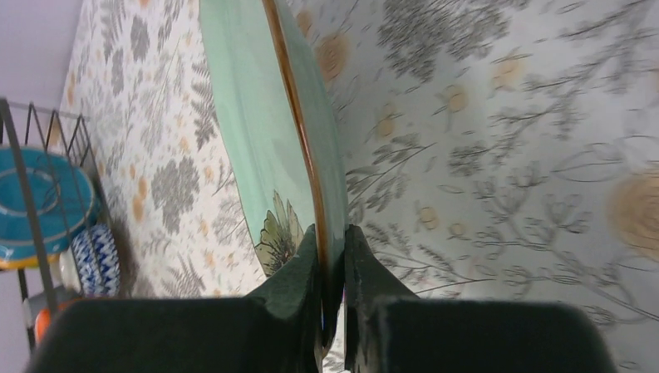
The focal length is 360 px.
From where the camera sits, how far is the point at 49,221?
539 mm

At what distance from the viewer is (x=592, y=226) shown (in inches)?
6.16

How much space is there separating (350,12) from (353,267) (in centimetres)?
19.4

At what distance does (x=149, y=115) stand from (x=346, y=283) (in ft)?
1.492

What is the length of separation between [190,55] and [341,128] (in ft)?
0.730

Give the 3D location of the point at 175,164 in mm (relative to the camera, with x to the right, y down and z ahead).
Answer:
(-180, -25, 424)

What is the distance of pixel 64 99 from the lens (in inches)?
28.77

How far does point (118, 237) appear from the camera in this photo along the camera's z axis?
586mm

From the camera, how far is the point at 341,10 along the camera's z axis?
0.241 m

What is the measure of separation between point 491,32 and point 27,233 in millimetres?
633

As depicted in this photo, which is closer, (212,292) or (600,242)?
(600,242)

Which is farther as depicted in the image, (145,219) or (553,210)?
(145,219)

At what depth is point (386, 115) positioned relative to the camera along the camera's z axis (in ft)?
0.736

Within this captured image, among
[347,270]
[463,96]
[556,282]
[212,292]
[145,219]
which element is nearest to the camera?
[347,270]

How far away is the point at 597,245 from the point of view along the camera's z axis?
0.156 m

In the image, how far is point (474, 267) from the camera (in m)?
0.194

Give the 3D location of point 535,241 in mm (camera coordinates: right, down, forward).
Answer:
(101, 27, 173)

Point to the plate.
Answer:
(263, 127)
